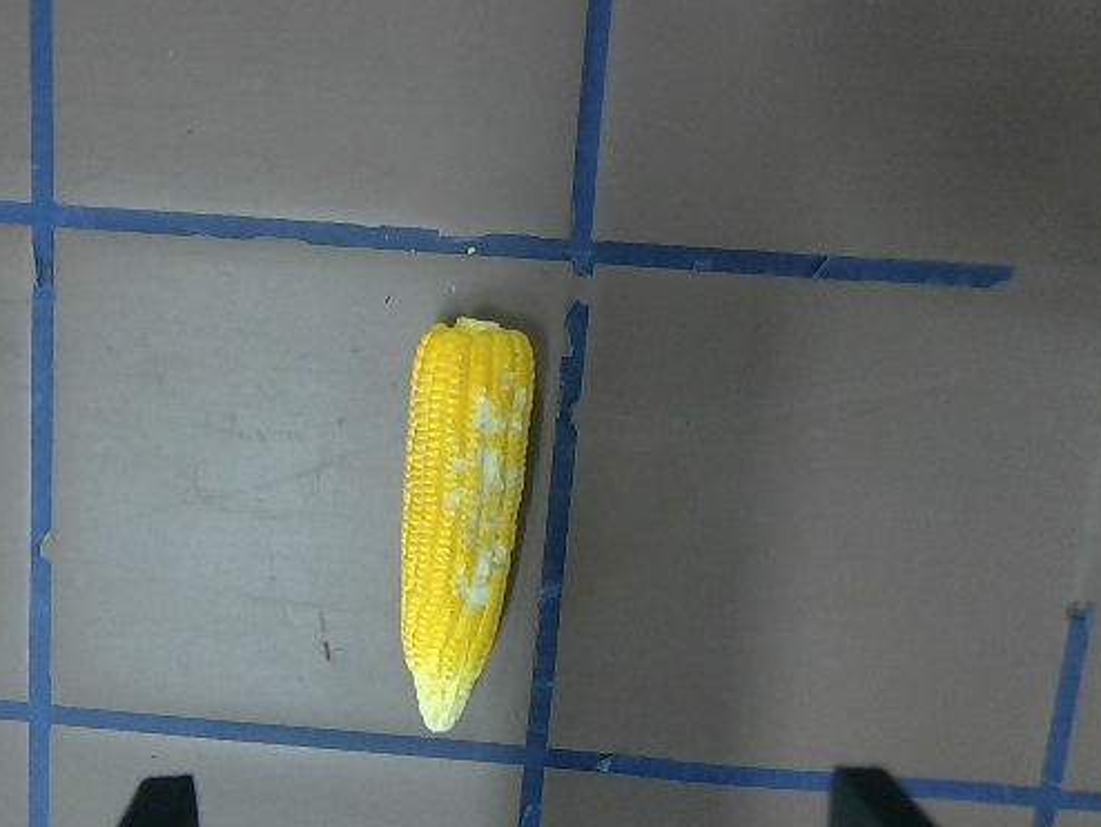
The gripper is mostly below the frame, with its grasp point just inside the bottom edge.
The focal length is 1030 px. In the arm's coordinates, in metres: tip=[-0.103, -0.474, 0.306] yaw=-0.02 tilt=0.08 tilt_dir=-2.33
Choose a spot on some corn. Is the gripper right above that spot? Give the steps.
Corn: at (471, 397)
Spot straight below the gripper: (491, 456)
Gap right in the image ≈ -0.008 m
Gap up in the image ≈ 0.025 m
Image right, in the arm's axes = (cos(yaw), sin(yaw)) = (cos(-0.02), sin(-0.02)) = (1.000, -0.020)
Image up, in the arm's axes = (-sin(yaw), cos(yaw)) = (0.020, 1.000)
Move = gap right × image right + gap up × image up = -0.008 × (1.000, -0.020) + 0.025 × (0.020, 1.000) = (-0.007, 0.025) m
Goal = tip + move = (-0.103, -0.474) + (-0.007, 0.025) = (-0.110, -0.449) m
Length of the move = √((-0.007)² + 0.025²) = 0.026 m
Lined up (within 0.02 m)? 0.026 ≥ 0.02, so no
